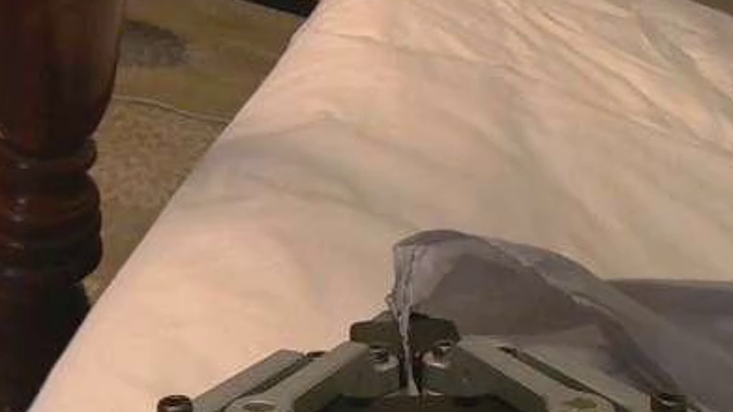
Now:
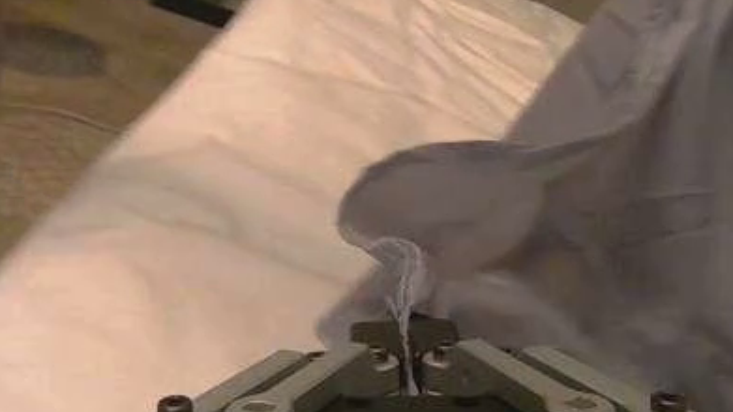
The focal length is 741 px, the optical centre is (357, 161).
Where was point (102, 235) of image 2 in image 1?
[238, 205]
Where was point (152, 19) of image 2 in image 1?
[226, 8]
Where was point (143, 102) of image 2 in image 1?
[222, 89]
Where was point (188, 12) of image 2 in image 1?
[260, 0]
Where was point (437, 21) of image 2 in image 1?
out of view
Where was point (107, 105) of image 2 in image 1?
[189, 93]
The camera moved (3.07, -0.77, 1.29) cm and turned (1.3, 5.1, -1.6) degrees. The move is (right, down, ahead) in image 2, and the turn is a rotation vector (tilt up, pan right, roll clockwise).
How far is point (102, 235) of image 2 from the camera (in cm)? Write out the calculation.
In image 1: (238, 205)
Lens distortion: small
Without the rotation = (238, 205) rotated by (-1.3, -5.1, 1.6) degrees = (167, 219)
Shift in x = 167 - 102 = 65 px
Pixels from centre = 167 - 357 = -190 px
Depth = (focal length · move right - pixels from centre · move ahead) / shift = (741 · 3.07 - (-190) · 1.29) / 65 = (2274.87 - (-245.1)) / 65 = 2519.97 / 65 = 38.8 cm
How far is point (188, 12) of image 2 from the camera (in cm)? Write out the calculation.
In image 1: (260, 0)
Lens distortion: small
Without the rotation = (260, 0) rotated by (-1.3, -5.1, 1.6) degrees = (197, 12)
Shift in x = 197 - 188 = 9 px, too small to triangulate
Depth ≈ 278.0 cm
